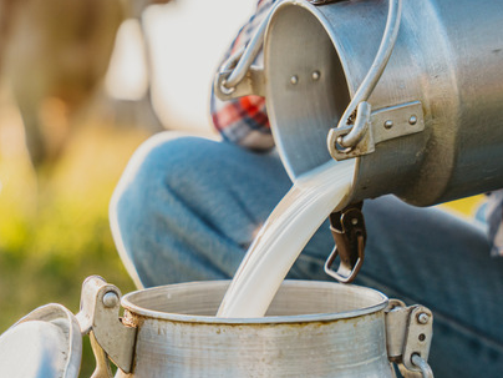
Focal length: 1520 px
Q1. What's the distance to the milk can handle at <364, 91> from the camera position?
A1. About 97.2 centimeters.

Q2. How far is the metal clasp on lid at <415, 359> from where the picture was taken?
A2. About 101.7 centimeters.

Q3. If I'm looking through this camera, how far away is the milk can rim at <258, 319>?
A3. About 95.0 centimeters.

